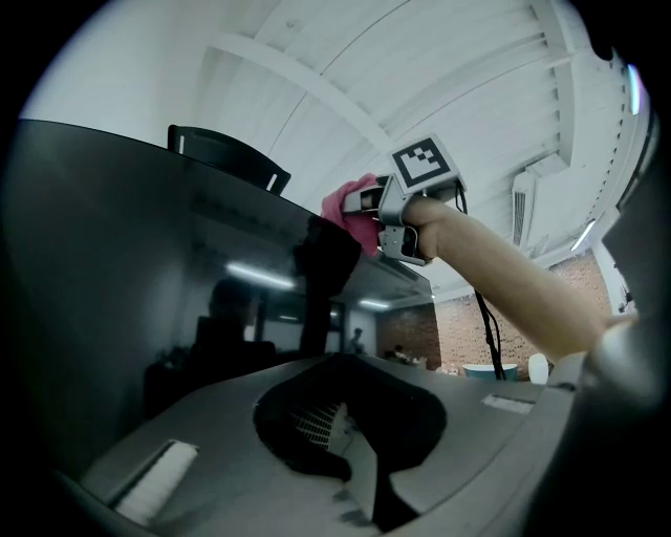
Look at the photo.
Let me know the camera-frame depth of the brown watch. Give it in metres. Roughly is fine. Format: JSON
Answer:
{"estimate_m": null}
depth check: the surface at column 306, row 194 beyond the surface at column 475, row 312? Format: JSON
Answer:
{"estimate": false}
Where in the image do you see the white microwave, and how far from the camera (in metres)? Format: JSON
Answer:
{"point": null, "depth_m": null}
